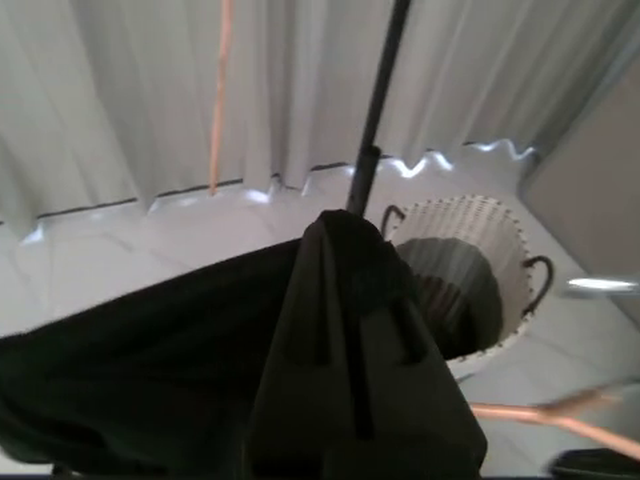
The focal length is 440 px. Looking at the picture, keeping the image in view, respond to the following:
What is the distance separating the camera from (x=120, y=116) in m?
1.221

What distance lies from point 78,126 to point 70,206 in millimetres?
339

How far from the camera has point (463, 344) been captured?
122.9cm

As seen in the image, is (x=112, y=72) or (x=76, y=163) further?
(x=76, y=163)

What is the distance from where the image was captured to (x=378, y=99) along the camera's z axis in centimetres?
63.7

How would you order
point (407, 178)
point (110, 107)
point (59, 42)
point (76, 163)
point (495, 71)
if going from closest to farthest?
point (59, 42)
point (110, 107)
point (76, 163)
point (495, 71)
point (407, 178)

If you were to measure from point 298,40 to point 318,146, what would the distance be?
0.446m

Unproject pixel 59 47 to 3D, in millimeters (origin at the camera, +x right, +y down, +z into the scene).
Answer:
(-643, -476, 1035)

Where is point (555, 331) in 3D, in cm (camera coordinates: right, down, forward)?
(74.2, 28.9, 140.1)

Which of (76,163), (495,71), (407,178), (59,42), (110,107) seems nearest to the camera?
(59,42)

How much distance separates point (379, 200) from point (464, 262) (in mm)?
522

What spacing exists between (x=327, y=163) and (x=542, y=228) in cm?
85.4

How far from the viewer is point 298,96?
133.7cm

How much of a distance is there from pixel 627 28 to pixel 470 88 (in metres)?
0.547

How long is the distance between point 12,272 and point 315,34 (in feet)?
3.809

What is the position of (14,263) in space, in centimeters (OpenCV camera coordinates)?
(-96.6, 7.4, 131.8)

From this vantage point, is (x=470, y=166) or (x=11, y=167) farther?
(x=470, y=166)

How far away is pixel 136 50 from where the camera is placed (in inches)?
43.77

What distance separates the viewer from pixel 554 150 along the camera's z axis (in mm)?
1620

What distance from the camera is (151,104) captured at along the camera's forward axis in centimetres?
126.5

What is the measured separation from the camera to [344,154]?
1692mm

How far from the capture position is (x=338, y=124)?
156.1 centimetres

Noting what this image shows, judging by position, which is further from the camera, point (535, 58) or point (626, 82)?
point (535, 58)
